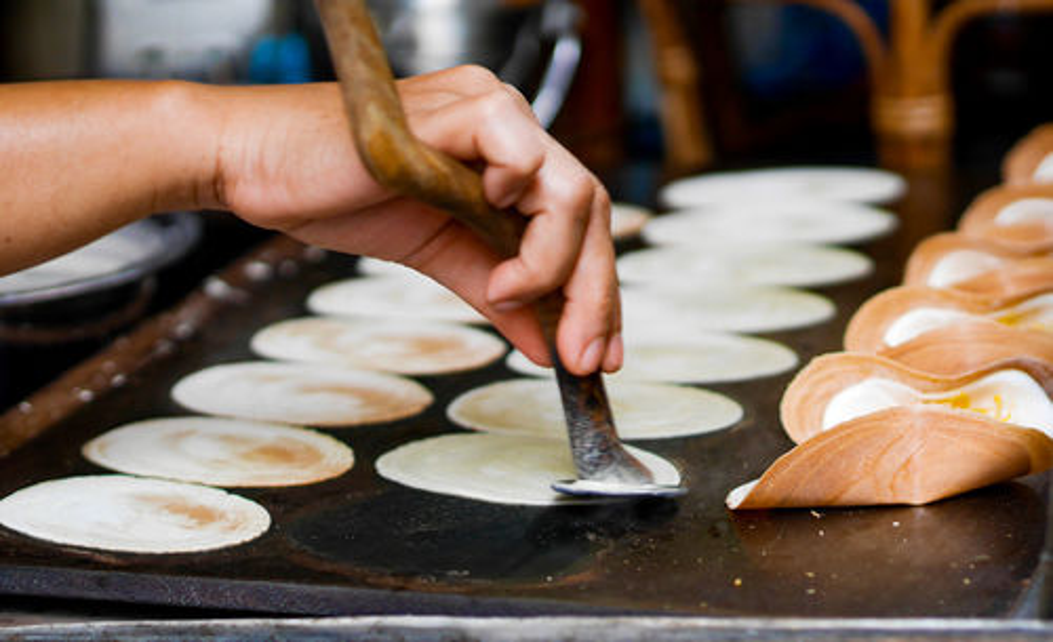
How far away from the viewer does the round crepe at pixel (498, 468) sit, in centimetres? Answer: roughly 85.7 centimetres
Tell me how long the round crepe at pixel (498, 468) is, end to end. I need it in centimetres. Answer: roughly 13.0 centimetres
